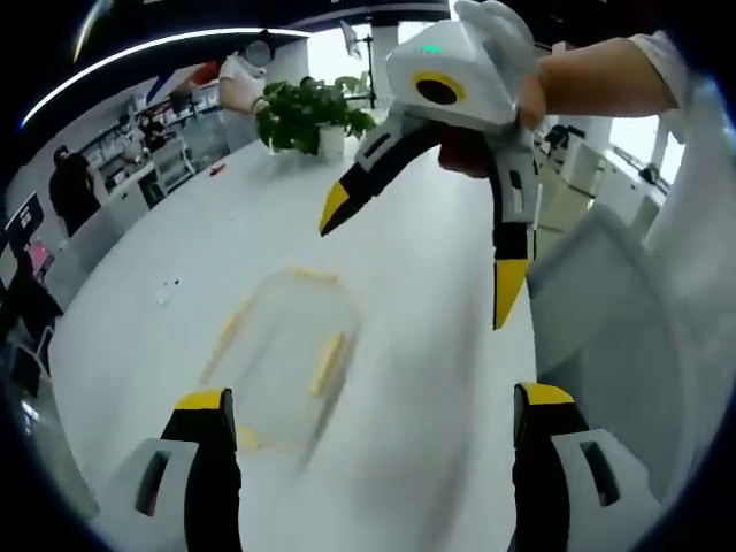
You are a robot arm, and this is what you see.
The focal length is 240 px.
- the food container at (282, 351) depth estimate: 26.8 centimetres
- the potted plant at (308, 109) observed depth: 52.9 centimetres
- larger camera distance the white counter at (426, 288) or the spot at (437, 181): The spot at (437, 181)
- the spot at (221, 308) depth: 31.2 centimetres
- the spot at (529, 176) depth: 12.1 centimetres
